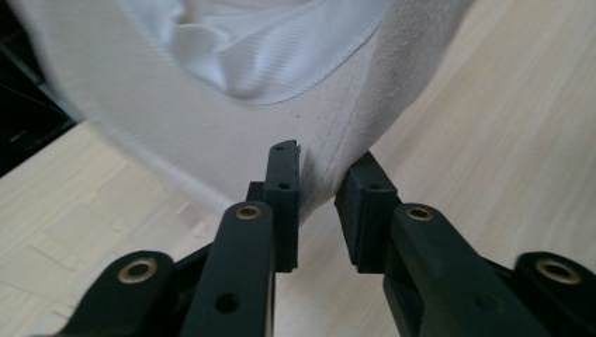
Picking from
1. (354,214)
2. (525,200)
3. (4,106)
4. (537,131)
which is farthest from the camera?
(4,106)

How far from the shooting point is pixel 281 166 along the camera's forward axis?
0.098 meters

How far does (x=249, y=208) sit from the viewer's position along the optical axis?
0.078 meters

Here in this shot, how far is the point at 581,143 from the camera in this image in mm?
214

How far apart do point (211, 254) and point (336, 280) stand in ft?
0.506

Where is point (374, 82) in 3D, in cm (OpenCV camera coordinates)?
(2.2, -2.5, 8.9)

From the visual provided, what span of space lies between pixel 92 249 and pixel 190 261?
20.9 centimetres

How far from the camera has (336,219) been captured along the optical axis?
22.7cm

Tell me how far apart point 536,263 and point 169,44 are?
23.7cm

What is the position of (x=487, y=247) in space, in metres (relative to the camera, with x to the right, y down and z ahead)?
(0.116, 0.049, 0.187)

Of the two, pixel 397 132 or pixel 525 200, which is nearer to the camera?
pixel 525 200

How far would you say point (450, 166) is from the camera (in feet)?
0.756

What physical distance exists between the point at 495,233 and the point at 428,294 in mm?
167

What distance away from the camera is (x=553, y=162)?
21.1 centimetres

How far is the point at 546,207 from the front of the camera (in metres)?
0.193

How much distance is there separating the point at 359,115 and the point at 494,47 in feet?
0.977

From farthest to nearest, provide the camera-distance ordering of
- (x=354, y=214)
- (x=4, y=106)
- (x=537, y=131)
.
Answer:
(x=4, y=106), (x=537, y=131), (x=354, y=214)

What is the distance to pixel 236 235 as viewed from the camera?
0.068 meters

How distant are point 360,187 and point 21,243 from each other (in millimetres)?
371

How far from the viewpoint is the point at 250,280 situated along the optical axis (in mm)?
55

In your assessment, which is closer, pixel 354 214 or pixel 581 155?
pixel 354 214

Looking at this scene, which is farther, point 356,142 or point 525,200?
point 525,200

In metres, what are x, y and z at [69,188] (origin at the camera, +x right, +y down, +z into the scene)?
(-0.257, 0.023, 0.340)
